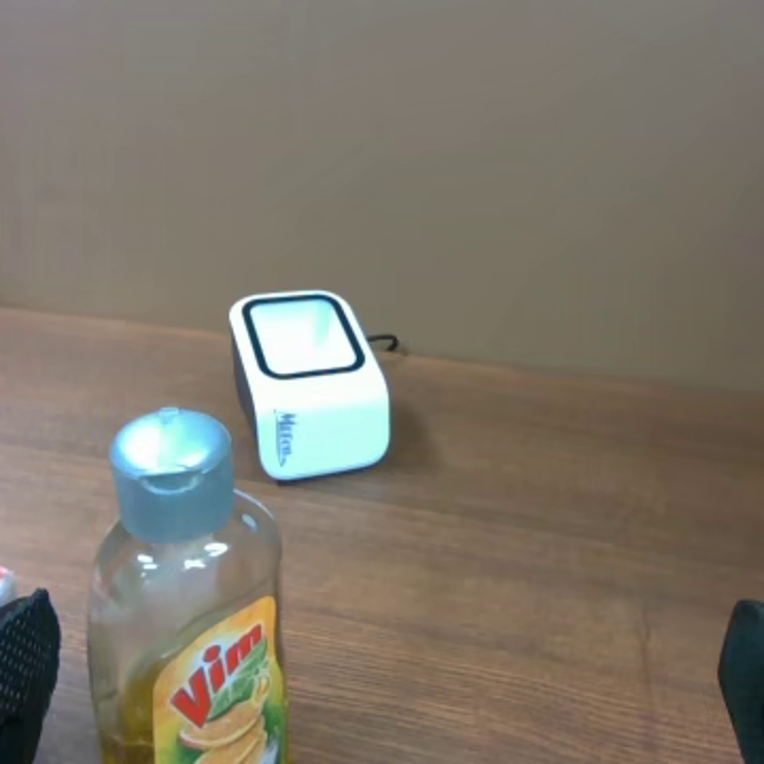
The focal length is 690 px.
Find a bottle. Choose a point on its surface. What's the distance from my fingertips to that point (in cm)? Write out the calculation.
Where the fingertips would meet: at (388, 633), depth: about 9.5 cm
Bottle: at (181, 627), depth: about 18.8 cm
Ahead = object depth - fingertip depth = 18.8 - 9.5 = 9.3 cm
Right of the fingertips: about -5.7 cm
Down from the fingertips: about 3.3 cm
Total distance = sqrt(ahead^2 + right^2 + down^2) = sqrt(9.3^2 + (-5.7)^2 + 3.3^2) = 11.4 cm
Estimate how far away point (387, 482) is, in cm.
45.6
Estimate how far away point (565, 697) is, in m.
0.309
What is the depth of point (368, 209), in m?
0.592
